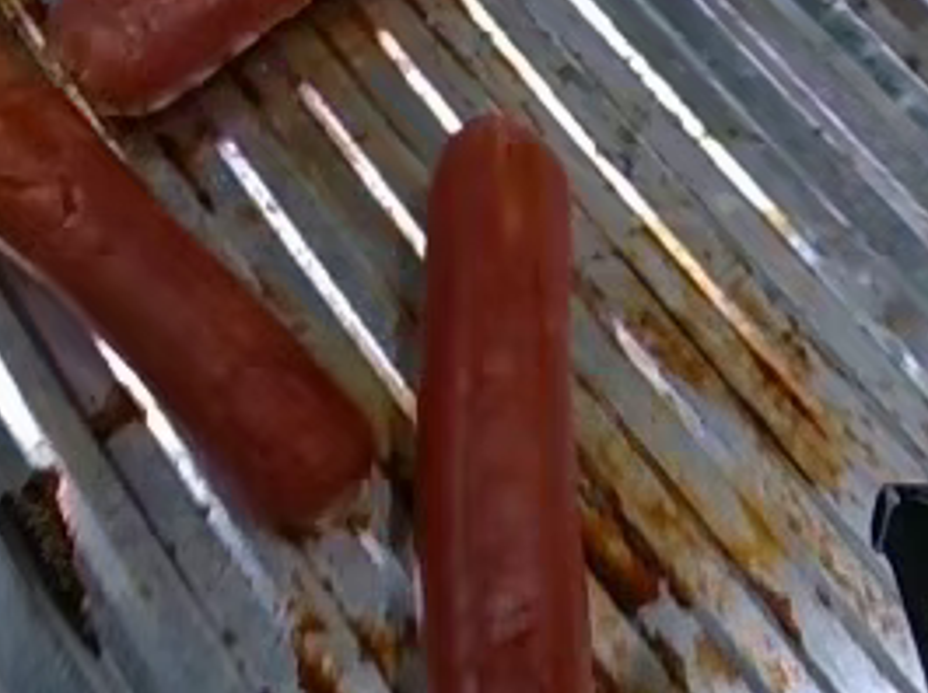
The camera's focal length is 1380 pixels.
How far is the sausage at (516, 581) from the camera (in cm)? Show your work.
True span ≈ 1.6 cm
Endpoints: (421, 586), (585, 578)
Span in pixels = √((585 − 421)² + (586 − 578)²) = 164 px
Depth = focal length × true span ÷ span in pixels = 1380 × 1.6 ÷ 164 = 13.5 cm
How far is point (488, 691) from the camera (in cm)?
13.3
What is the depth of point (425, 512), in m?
0.143
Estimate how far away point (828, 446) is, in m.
0.157
